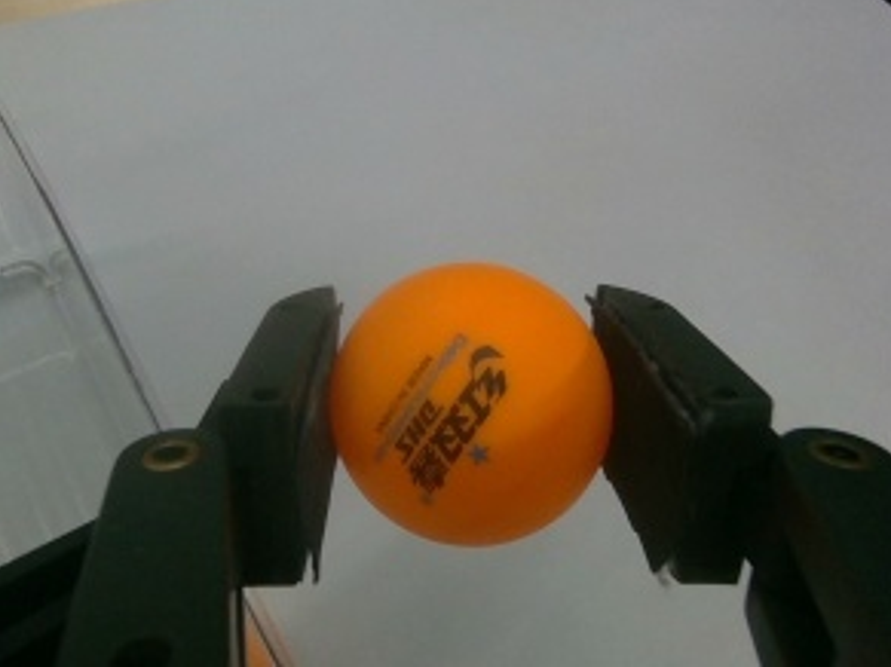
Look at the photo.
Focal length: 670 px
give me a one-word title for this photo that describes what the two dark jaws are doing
gripping
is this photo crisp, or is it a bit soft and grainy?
it's a bit soft and grainy, with fairly dull lighting.
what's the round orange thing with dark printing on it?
it's a ping-pong ball.
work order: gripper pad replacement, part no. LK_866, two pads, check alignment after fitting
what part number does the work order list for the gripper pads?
the part number listed is LK_866.
how wide would u say the orange ping-pong ball at pixel <466, 399> is
Give it in centimeters. A rough figure will do. Spell it out.
four centimetres
Estimate the distance between the camera and the orange ping-pong ball at pixel <466, 399>. Give it in centimeters. A rough figure will do. Spell it out.
eight centimetres
